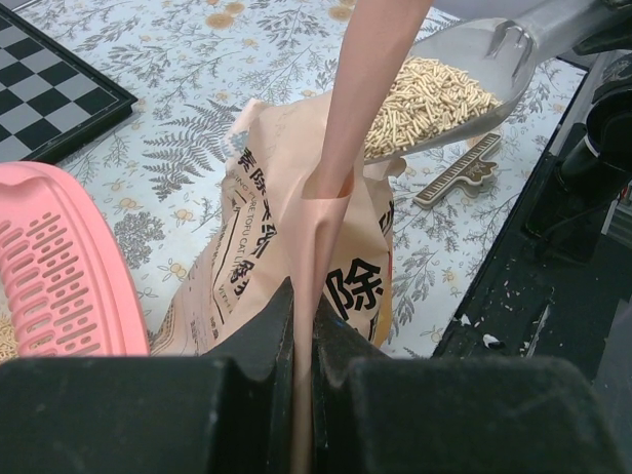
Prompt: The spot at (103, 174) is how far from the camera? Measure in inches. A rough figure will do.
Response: Seen from the camera, the spot at (103, 174) lies at a depth of 16 inches.

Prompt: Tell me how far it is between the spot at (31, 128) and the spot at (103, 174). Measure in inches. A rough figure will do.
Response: From the spot at (31, 128) to the spot at (103, 174) it is 4 inches.

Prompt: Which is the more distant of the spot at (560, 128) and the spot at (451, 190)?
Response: Measured from the camera, the farther of the spot at (560, 128) and the spot at (451, 190) is the spot at (560, 128).

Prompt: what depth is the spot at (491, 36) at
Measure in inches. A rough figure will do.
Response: Looking through the camera, the spot at (491, 36) is about 8 inches away.

